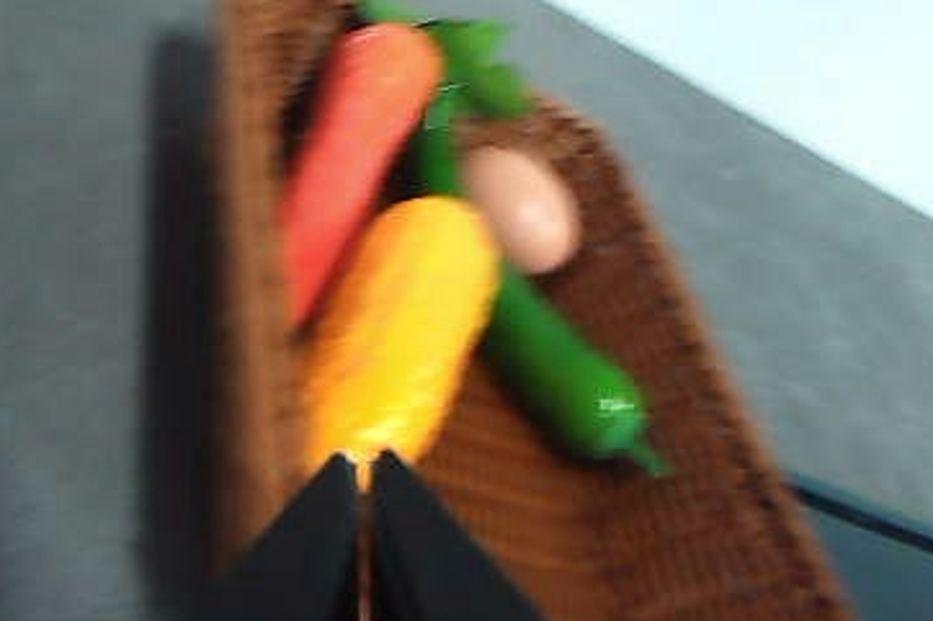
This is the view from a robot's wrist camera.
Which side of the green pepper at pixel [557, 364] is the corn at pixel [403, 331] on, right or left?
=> left
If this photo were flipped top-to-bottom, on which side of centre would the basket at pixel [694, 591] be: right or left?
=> right
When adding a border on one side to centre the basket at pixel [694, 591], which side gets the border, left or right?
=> right
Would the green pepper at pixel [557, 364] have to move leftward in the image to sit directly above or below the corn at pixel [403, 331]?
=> yes
